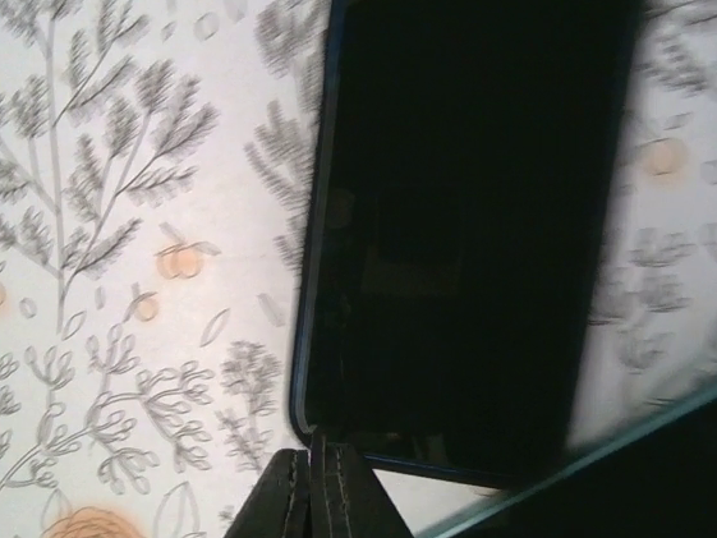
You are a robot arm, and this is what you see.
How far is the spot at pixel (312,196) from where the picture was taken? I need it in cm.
About 15.8 centimetres

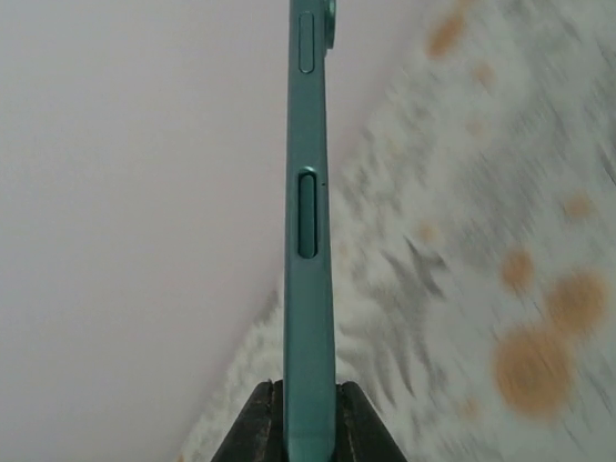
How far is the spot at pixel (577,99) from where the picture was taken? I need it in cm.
About 26.7 centimetres

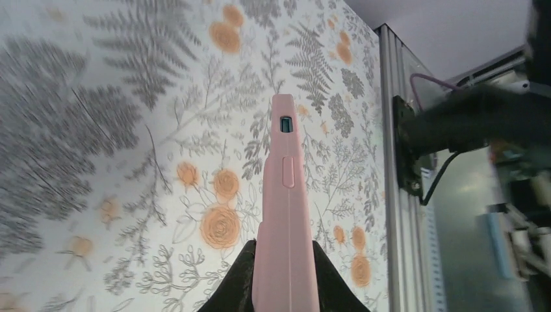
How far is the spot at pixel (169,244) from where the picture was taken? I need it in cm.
About 22.2 centimetres

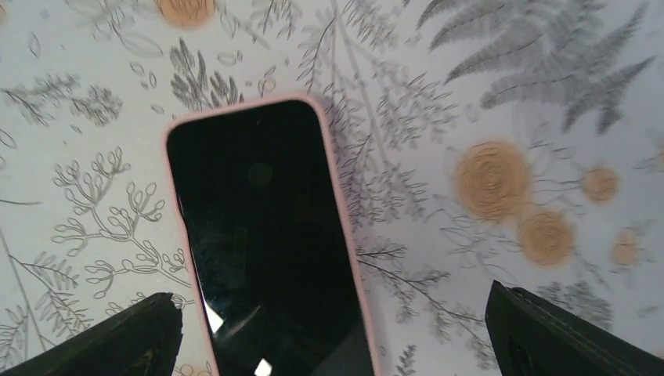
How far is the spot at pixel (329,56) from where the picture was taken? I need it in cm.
About 16.3 centimetres

